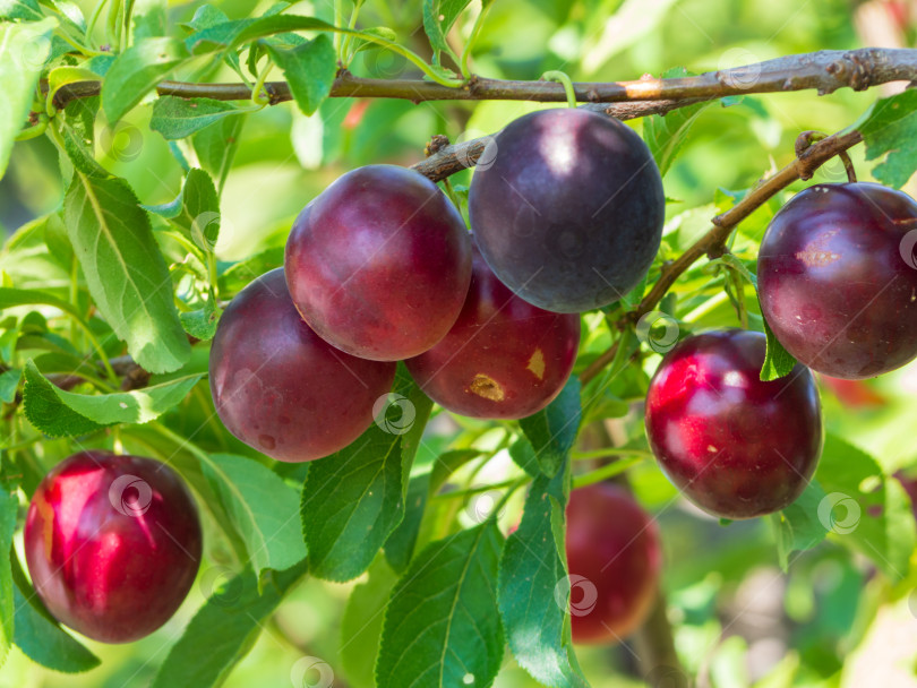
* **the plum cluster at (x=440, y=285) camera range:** 0.259 meters
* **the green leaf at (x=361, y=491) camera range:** 0.300 meters
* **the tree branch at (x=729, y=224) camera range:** 0.272 meters
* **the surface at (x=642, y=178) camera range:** 0.244 meters
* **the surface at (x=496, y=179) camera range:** 0.246 meters
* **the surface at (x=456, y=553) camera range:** 0.330 meters
